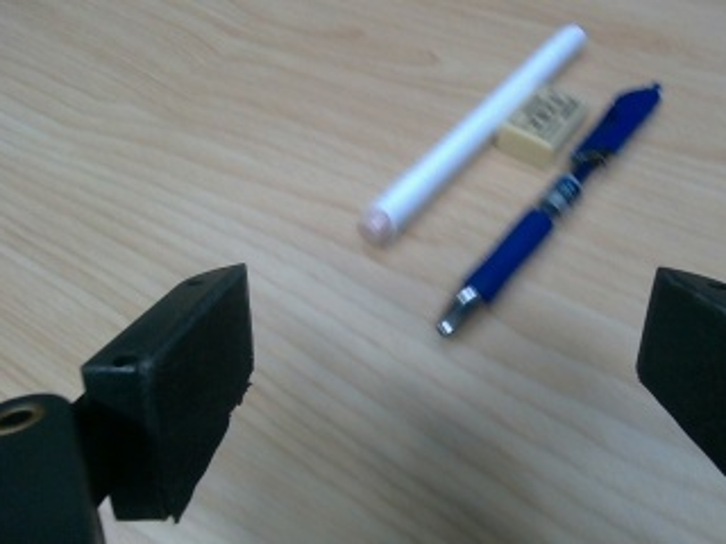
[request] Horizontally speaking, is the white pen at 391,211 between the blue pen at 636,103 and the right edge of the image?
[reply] no
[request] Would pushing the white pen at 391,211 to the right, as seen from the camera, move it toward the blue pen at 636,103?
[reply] yes
